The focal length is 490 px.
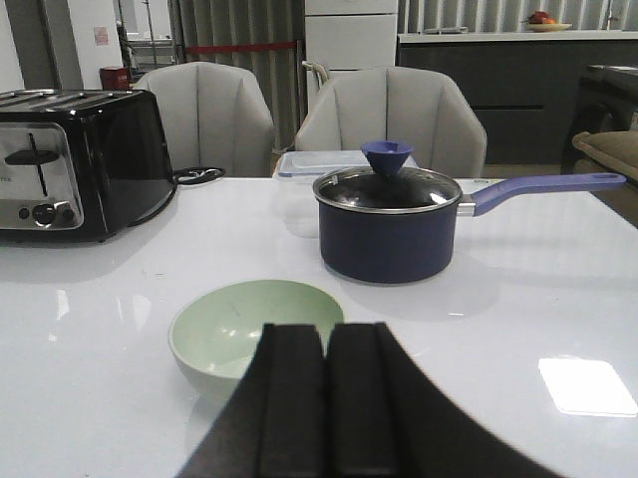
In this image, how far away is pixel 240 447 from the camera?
0.250 feet

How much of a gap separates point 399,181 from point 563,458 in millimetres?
331

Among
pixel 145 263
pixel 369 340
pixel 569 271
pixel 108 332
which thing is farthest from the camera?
pixel 145 263

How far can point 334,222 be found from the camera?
0.550 metres

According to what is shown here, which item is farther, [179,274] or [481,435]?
[179,274]

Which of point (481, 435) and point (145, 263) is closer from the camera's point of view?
point (481, 435)

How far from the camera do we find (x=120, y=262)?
2.039 feet

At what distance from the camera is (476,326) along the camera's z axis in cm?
47.8

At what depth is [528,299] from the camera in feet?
1.718

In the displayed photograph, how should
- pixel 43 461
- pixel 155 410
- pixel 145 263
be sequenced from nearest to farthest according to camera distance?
pixel 43 461 → pixel 155 410 → pixel 145 263

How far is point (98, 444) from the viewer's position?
0.348 m

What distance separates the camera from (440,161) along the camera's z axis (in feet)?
4.481

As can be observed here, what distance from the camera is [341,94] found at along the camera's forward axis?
55.13 inches

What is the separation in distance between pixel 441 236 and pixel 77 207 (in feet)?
1.504

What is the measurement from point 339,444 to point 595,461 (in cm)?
33.1

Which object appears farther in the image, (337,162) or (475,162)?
(475,162)

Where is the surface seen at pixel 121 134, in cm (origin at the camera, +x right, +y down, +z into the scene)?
(-27.3, -13.0, 69.3)

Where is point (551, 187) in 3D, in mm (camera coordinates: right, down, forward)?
(270, -46, 565)

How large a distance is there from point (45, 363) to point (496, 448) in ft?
1.496

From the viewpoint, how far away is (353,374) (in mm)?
97

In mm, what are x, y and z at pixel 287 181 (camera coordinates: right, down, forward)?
(-41, -67, 719)

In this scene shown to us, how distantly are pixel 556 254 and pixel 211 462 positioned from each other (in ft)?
2.084

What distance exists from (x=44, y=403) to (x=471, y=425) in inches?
15.85
